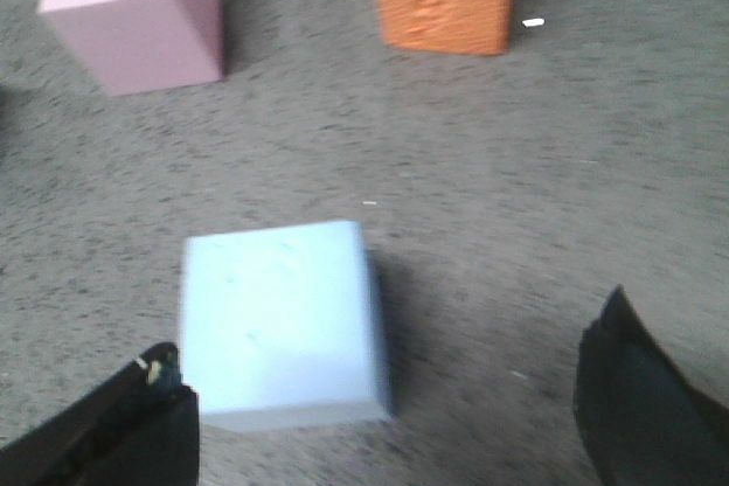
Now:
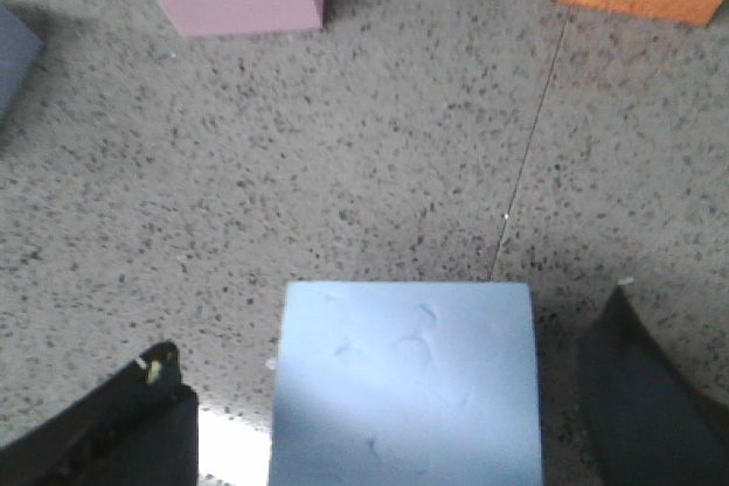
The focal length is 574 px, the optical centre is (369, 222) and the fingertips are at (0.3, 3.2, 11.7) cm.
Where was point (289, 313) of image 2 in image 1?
[191, 259]
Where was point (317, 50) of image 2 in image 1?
[218, 96]
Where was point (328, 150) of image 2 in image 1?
[231, 168]
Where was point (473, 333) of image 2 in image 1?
[318, 256]
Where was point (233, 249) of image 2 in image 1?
[161, 249]
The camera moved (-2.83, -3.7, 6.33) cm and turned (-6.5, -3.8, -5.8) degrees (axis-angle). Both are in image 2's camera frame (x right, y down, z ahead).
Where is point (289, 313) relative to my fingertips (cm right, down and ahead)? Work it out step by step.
Match in image 1: (191, 259)
Lens distortion: small
Without the rotation = (191, 259) rotated by (6.5, 3.8, 5.8) degrees = (232, 178)
Disparity in y = 178 - 313 = -135 px
Pixels from centre = 178 - 222 = -44 px
Depth = (focal length * move down - pixels from centre * move ahead) / disparity = (574 * (-3.7) - (-44) * 6.33) / (-135) = (-2123.8 - (-278.52)) / (-135) = -1845.28 / (-135) = 13.7 cm
Right of the camera = (x - centre x) * depth / focal length = (289 - 369) * 13.7 / 574 = -1.9 cm
Down from the camera = (y - centre y) * depth / focal length = (313 - 222) * 13.7 / 574 = 2.2 cm
From the fingertips = (right, down, depth) - fingertips = (-1.9, 2.2, 13.7) - (0.3, 3.2, 11.7) = (-2.2, -1.0, 2.0) cm
Between the fingers? no
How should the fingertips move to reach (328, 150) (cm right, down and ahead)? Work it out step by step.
Match in image 1: (231, 168)
Lens distortion: small
Without the rotation = (231, 168) rotated by (6.5, 3.8, 5.8) degrees = (278, 91)
Disparity in y = 91 - 150 = -59 px
Pixels from centre = 91 - 222 = -131 px
Depth = (focal length * move down - pixels from centre * move ahead) / disparity = (574 * (-3.7) - (-131) * 6.33) / (-59) = (-2123.8 - (-829.23)) / (-59) = -1294.57 / (-59) = 21.9 cm
Right of the camera = (x - centre x) * depth / focal length = (328 - 369) * 21.9 / 574 = -1.6 cm
Down from the camera = (y - centre y) * depth / focal length = (150 - 222) * 21.9 / 574 = -2.7 cm
From the fingertips = (right, down, depth) - fingertips = (-1.6, -2.7, 21.9) - (0.3, 3.2, 11.7) = (-1.9, -5.9, 10.2) cm
Between the fingers? no
